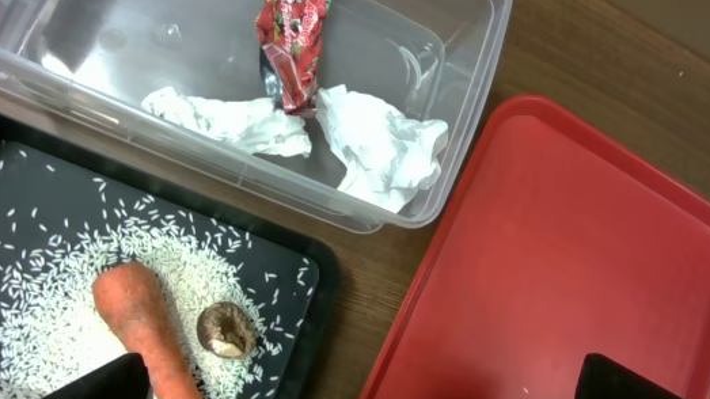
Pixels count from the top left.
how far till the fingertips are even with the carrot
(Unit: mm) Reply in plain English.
About 155 millimetres.

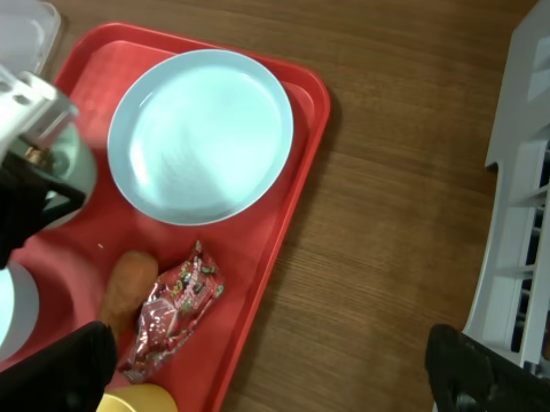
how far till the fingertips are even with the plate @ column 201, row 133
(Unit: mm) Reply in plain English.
About 301 millimetres.

